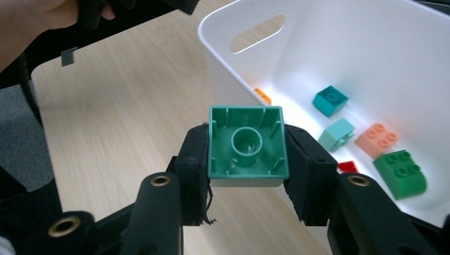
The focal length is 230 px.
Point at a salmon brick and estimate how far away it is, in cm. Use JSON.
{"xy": [376, 139], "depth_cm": 27.2}
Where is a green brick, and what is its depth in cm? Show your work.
Pixel: (401, 173)
Edge pixels: (386, 184), (417, 164)
Apparent size = sqrt((417 - 386)^2 + (184 - 164)^2) = 37 px
Actual size ≈ 3.8 cm
Distance = focal length * actual size / apparent size = 230 * 3.8 / 37 = 23.6 cm
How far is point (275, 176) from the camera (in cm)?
8.8
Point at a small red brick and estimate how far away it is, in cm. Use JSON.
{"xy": [348, 166], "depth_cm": 25.6}
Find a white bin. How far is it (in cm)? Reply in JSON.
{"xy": [218, 64], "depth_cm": 19.0}
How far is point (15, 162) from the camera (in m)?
1.082
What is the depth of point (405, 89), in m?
0.252
